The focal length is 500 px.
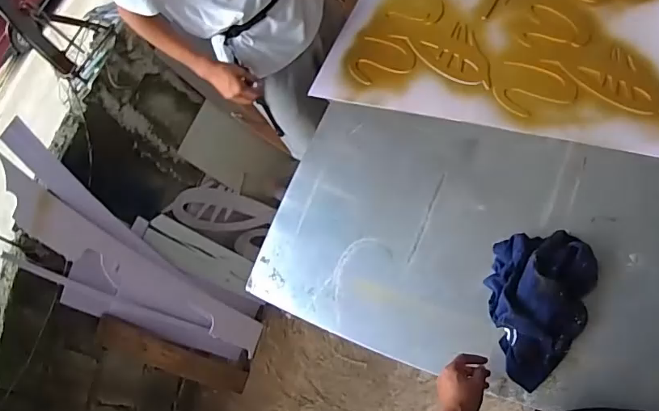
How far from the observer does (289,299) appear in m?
1.048

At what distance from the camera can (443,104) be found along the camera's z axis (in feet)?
3.424

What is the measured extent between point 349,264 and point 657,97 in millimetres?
730

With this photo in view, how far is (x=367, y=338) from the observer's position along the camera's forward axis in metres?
0.940

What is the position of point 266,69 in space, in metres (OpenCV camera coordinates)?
(-0.164, -0.321, 1.176)

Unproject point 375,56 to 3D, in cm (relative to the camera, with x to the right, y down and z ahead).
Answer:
(10.5, -36.4, 118.1)

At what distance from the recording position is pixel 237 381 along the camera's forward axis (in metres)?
1.908

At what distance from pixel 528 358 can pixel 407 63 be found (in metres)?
0.719

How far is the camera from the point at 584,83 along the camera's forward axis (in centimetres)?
90.9

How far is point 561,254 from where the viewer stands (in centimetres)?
73.7

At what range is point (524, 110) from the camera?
0.953 m

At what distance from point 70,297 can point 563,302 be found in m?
1.362

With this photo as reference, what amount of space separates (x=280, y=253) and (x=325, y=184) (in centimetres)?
18.6

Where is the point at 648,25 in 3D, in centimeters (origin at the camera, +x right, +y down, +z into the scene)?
(69.2, -40.0, 88.2)

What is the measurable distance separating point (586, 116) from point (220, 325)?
4.821ft

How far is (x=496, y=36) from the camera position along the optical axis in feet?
3.433

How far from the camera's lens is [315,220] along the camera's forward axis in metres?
1.098
